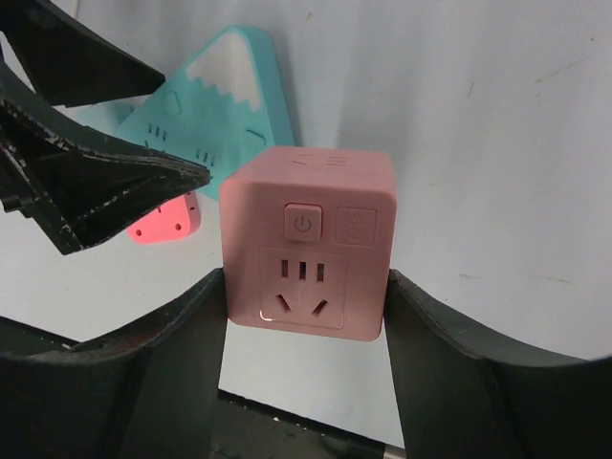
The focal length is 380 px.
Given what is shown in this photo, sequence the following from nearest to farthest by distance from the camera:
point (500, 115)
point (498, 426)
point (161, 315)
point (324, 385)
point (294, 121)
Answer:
point (498, 426) → point (161, 315) → point (500, 115) → point (294, 121) → point (324, 385)

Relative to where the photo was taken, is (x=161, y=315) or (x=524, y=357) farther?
(x=161, y=315)

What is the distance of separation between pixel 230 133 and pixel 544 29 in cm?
20.4

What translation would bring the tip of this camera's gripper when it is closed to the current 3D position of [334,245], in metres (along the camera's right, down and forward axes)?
(0.009, -0.012, -0.026)

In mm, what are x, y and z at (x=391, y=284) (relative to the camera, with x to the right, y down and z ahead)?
(28, 18, 129)

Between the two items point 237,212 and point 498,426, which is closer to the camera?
point 498,426

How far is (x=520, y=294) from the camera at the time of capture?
0.263m

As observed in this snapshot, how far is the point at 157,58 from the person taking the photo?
291mm

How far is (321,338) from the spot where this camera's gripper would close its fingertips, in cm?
17.9

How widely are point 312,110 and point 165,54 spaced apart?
0.126m

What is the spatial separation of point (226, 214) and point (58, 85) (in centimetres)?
19.1

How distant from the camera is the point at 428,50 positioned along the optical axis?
9.53 inches

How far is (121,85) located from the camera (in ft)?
0.825

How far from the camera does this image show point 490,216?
0.256 metres

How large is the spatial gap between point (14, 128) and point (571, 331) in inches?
13.28

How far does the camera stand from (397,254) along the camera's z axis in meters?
0.280

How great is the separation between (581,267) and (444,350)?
230mm

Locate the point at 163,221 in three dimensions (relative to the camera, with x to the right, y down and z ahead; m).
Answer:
(-0.121, -0.009, 0.307)

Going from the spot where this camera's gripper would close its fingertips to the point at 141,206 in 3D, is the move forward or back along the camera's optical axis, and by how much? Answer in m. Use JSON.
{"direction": "forward", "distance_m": 0.059}

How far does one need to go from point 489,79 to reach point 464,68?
17mm

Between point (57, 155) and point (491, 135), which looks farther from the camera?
point (491, 135)

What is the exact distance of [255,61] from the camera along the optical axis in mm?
227

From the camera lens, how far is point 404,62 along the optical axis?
24.7cm

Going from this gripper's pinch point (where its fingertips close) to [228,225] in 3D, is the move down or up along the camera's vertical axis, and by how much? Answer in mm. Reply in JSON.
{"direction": "up", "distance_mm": 19}

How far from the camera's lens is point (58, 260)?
14.51 inches

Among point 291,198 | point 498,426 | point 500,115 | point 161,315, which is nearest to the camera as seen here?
point 498,426

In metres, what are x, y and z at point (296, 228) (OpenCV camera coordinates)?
(-0.004, -0.001, 0.122)
